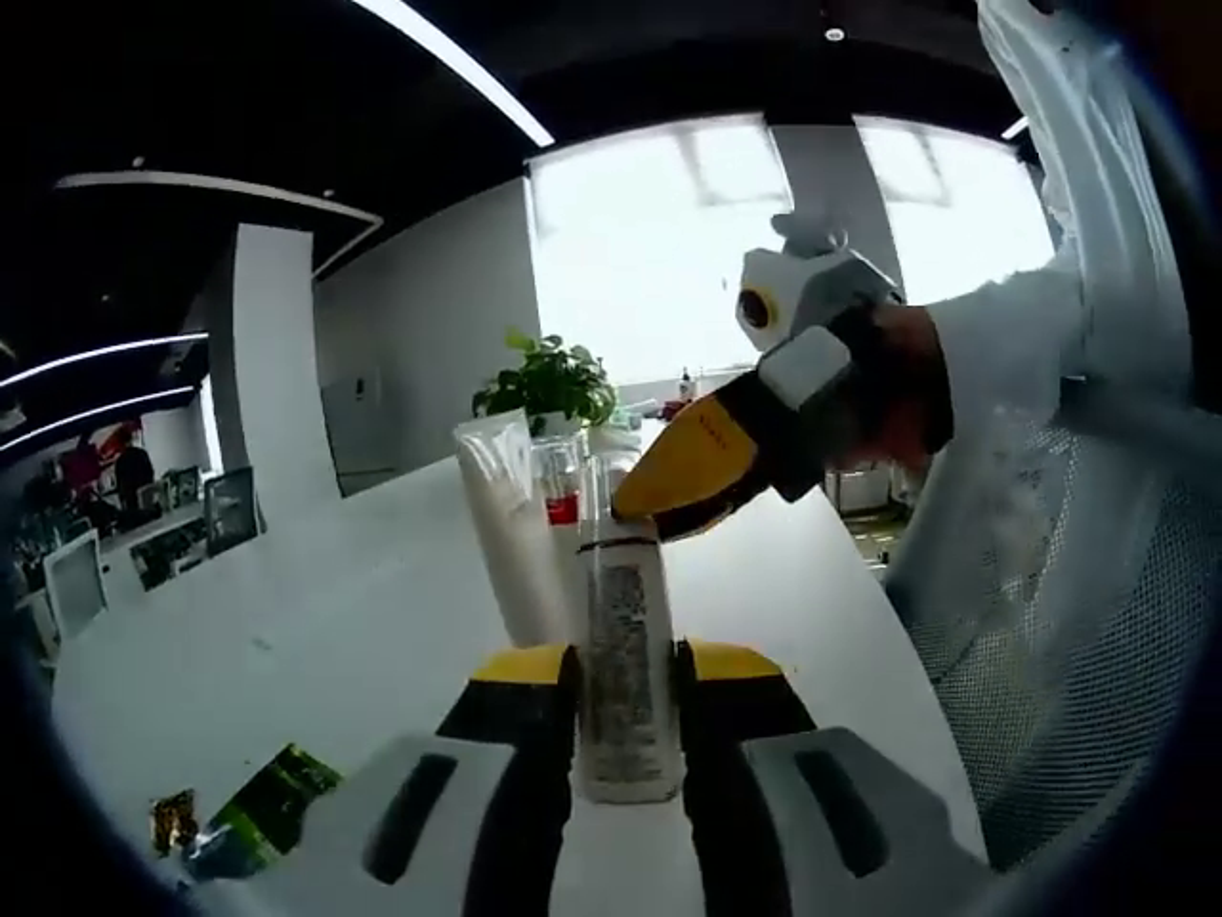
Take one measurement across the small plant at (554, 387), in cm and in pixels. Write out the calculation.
Real span ≈ 32.9 cm
Opposite edges: (501, 370), (614, 408)
Span in pixels = √((614 - 501)² + (408 - 370)²) = 119 px
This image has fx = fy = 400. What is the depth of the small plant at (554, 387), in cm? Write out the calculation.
Depth = focal length · real span / span in pixels = 400 · 32.9 / 119 = 110.6 cm
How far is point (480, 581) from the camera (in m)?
0.421
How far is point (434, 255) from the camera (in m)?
2.667
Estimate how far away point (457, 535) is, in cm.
57.9
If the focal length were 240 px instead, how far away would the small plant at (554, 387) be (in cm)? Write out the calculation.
Depth = focal length · real span / span in pixels = 240 · 32.9 / 119 = 66.4 cm
